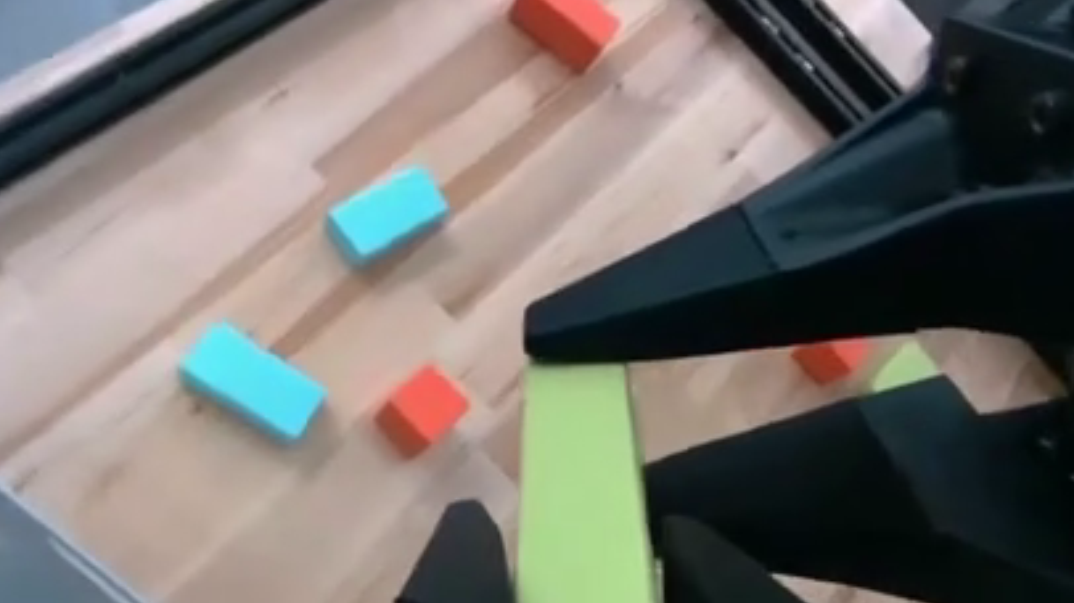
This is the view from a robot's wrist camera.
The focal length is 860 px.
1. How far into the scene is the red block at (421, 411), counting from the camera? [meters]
About 0.406 meters
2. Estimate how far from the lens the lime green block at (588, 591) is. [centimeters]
About 9.0 centimeters
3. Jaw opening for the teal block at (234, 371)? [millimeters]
About 32 millimeters
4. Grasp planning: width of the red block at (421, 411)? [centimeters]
About 4.2 centimeters
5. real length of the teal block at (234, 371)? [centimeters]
About 6.0 centimeters
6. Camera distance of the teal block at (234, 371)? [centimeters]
About 39.0 centimeters
